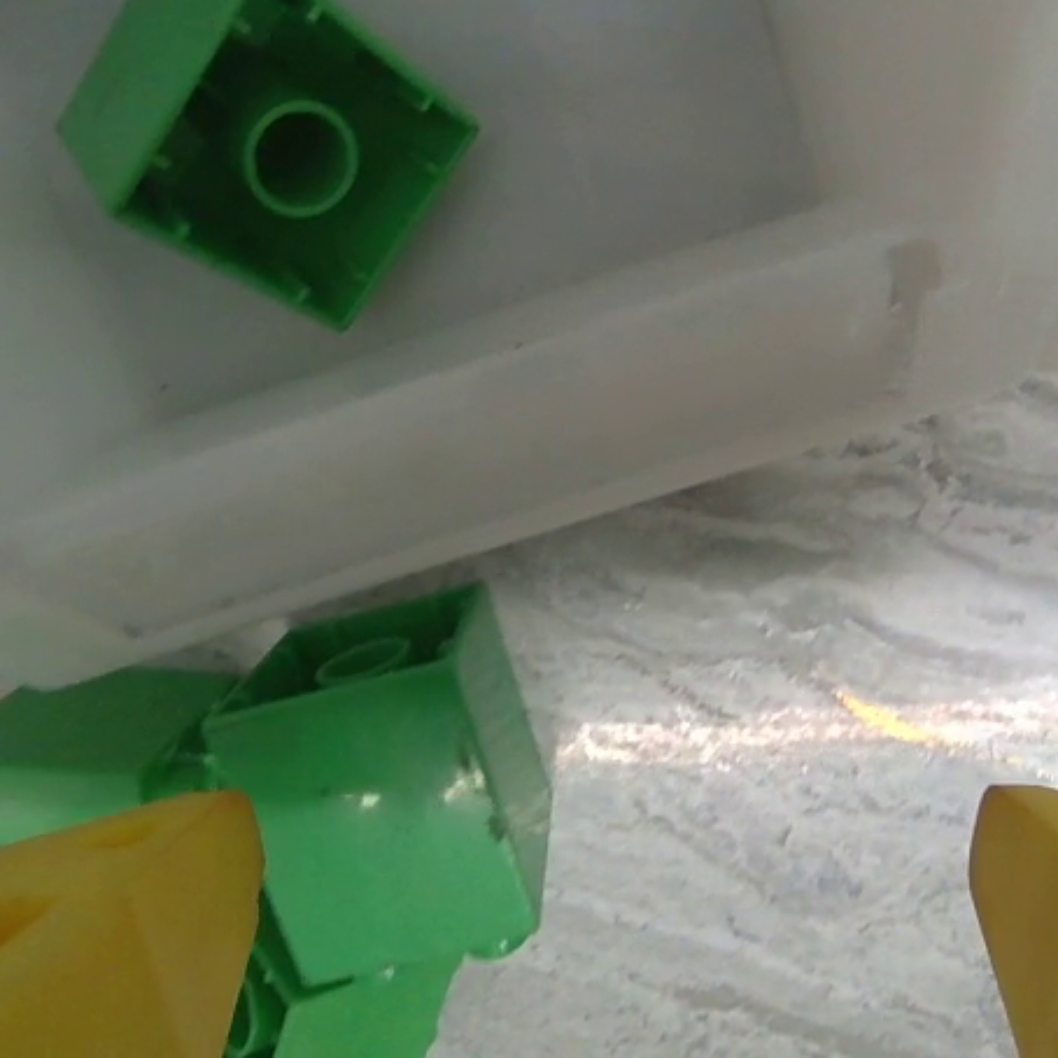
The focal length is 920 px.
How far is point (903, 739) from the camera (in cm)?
14.2
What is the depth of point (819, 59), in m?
0.11
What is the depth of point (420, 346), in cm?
12.6
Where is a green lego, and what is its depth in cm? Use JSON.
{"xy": [243, 124], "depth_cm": 9.9}
